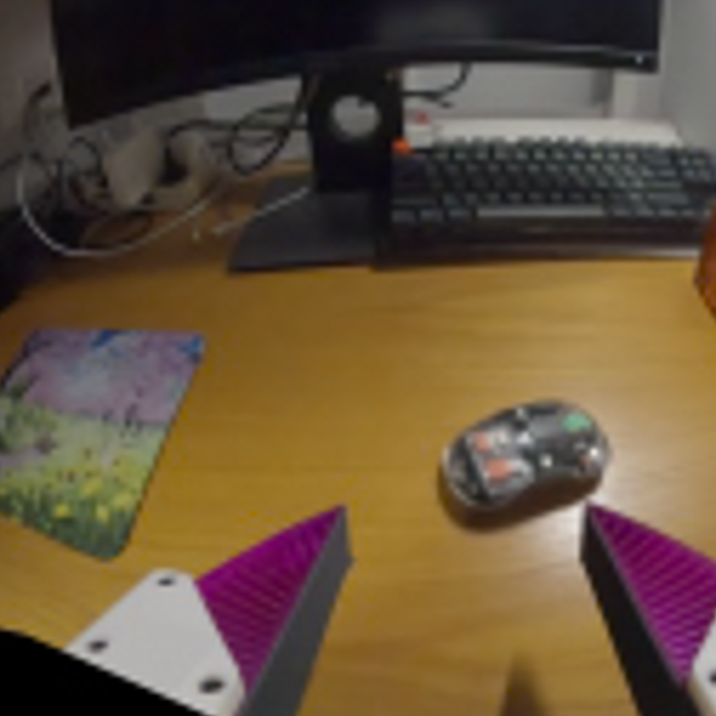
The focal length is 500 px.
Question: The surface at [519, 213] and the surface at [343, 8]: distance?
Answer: approximately 0.232m

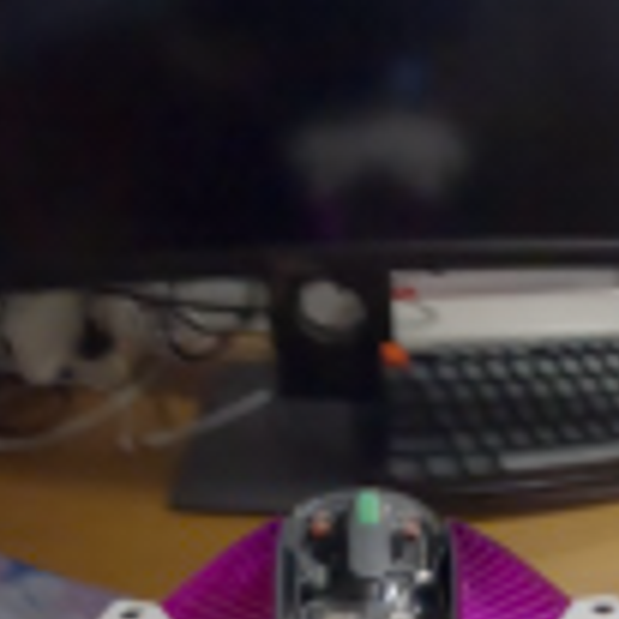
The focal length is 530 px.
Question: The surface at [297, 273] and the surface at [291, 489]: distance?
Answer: approximately 0.174m

